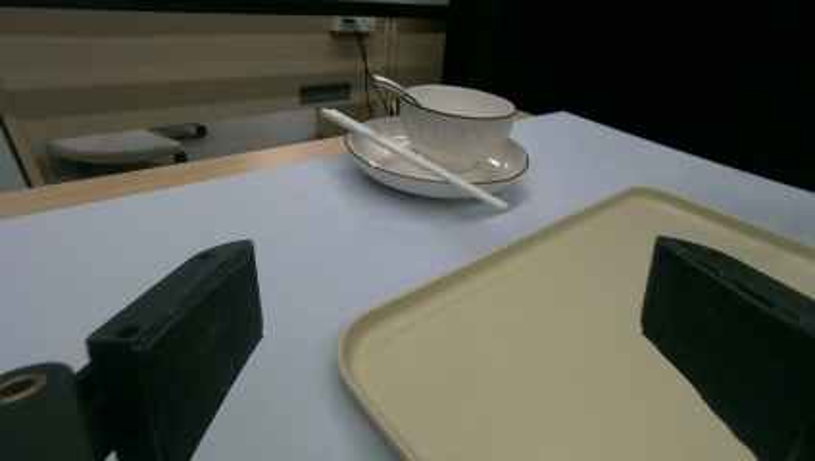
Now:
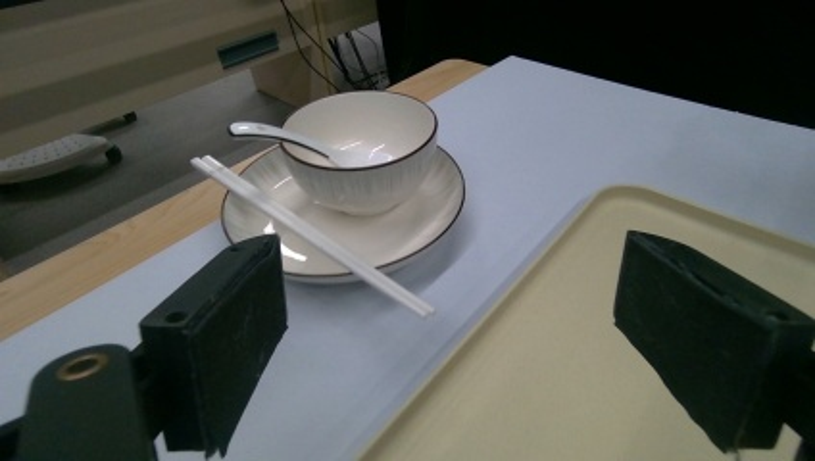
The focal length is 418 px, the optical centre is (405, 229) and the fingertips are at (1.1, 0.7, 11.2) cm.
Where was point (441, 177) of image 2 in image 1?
[507, 158]
